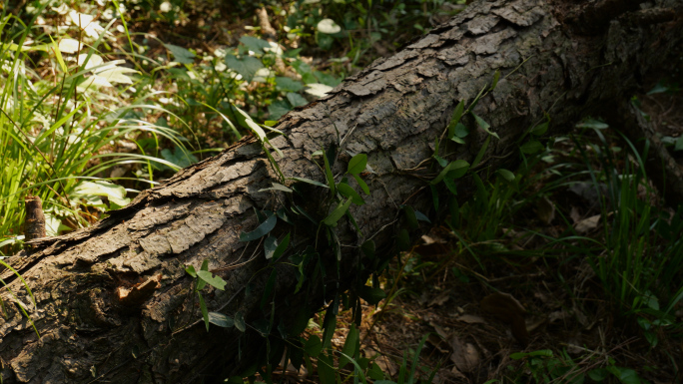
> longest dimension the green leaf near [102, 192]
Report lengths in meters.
Roughly 0.100 meters.
